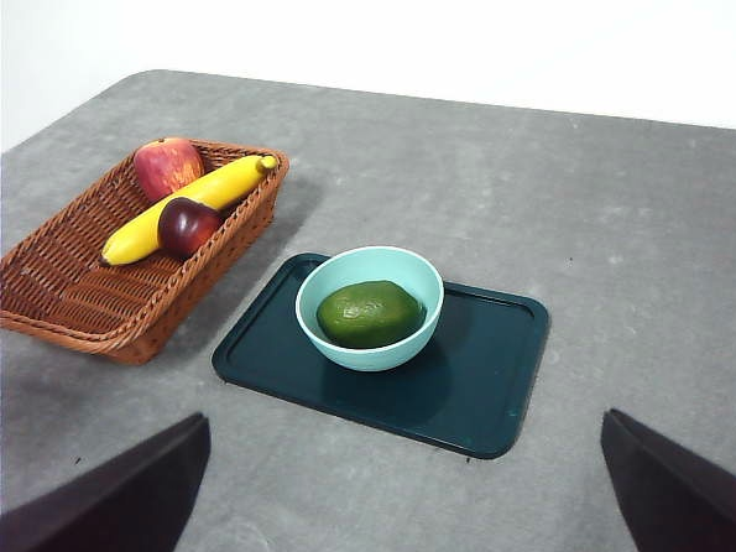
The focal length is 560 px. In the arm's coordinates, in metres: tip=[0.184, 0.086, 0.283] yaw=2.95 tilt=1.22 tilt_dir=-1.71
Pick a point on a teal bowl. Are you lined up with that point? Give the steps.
Teal bowl: pixel (375, 263)
Going straight down, the gripper lands: below the picture
Error right in the picture ≈ -0.056 m
Error up in the picture ≈ 0.317 m
Picture right, in the arm's axes = (cos(yaw), sin(yaw)) = (cos(2.95), sin(2.95)) = (-0.982, 0.190)
Picture up, in the arm's axes = (-sin(yaw), cos(yaw)) = (-0.190, -0.982)
Move = error right · picture right + error up · picture up = -0.056 · (-0.982, 0.190) + 0.317 · (-0.190, -0.982) = (-0.005, -0.322) m
New position = tip + move = (0.184, 0.086) + (-0.005, -0.322) = (0.179, -0.236) m
Distance to move = √((-0.005)² + (-0.322)²) = 0.322 m
Lined up (within 0.02 m)? 0.322 ≥ 0.02, so no
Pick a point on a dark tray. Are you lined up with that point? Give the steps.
Dark tray: pixel (458, 399)
Going straight down, the gripper lands: below the picture
Error right in the picture ≈ 0.005 m
Error up in the picture ≈ 0.203 m
Picture right, in the arm's axes = (cos(yaw), sin(yaw)) = (cos(2.95), sin(2.95)) = (-0.982, 0.190)
Picture up, in the arm's axes = (-sin(yaw), cos(yaw)) = (-0.190, -0.982)
Move = error right · picture right + error up · picture up = 0.005 · (-0.982, 0.190) + 0.203 · (-0.190, -0.982) = (-0.043, -0.198) m
New position = tip + move = (0.184, 0.086) + (-0.043, -0.198) = (0.141, -0.112) m
Distance to move = √((-0.043)² + (-0.198)²) = 0.203 m
Lined up (within 0.02 m)? 0.203 ≥ 0.02, so no
